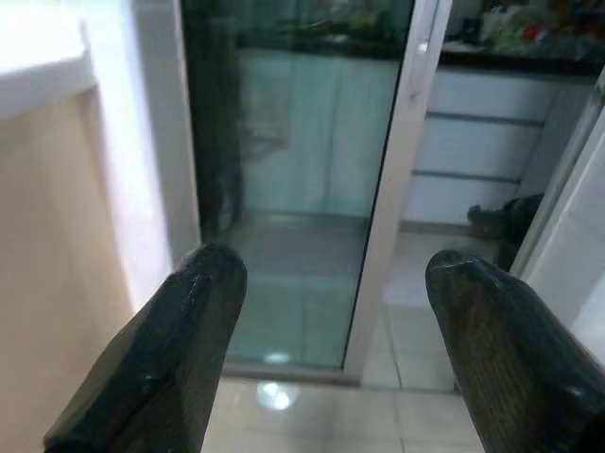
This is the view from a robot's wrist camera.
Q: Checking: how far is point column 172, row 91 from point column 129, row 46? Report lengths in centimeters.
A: Around 11.6 centimeters, point to point.
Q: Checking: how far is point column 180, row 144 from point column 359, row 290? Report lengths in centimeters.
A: Around 50.1 centimeters, point to point.
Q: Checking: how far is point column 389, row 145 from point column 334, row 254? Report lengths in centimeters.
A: Around 27.4 centimeters, point to point.
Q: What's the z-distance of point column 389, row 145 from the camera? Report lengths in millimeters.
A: 717 millimeters or so.
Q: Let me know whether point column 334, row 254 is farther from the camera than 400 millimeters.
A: yes
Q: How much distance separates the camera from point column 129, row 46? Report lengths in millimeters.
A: Roughly 455 millimeters from the viewpoint.
